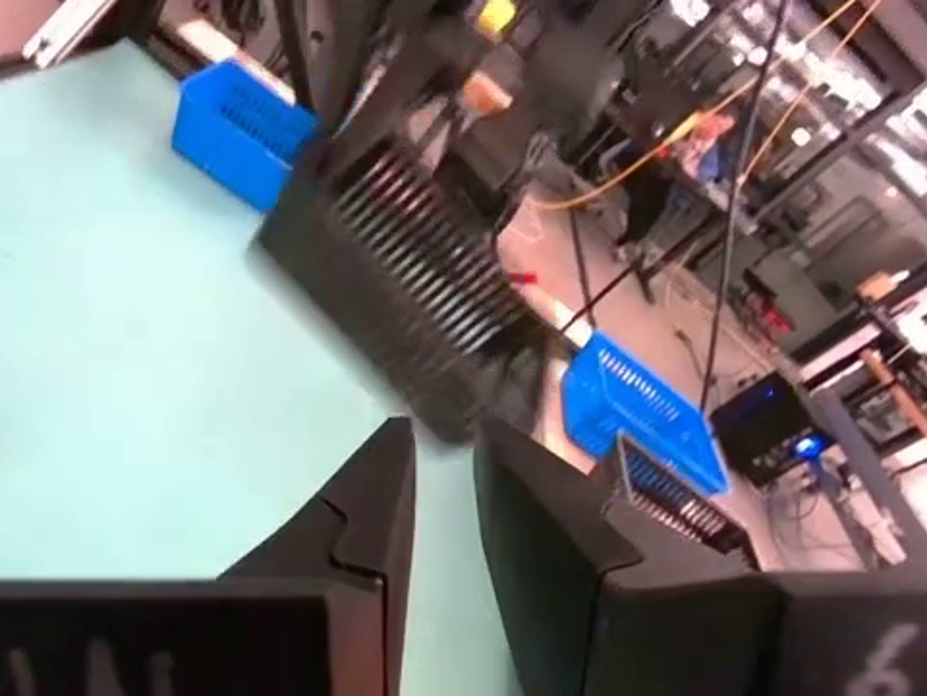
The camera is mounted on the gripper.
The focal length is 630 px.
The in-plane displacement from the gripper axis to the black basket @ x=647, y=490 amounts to 18.7 cm right and 22.9 cm down.
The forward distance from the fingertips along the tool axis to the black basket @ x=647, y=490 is 33.3 cm.
